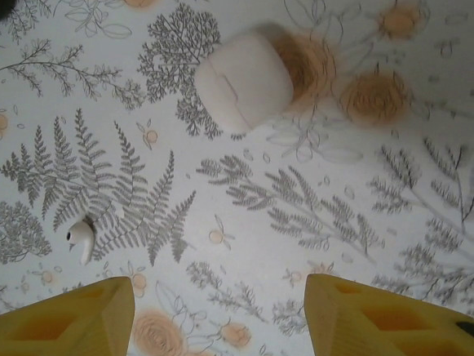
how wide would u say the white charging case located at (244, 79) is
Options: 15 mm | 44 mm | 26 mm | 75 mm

44 mm

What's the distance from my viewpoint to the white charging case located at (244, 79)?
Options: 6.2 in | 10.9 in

6.2 in

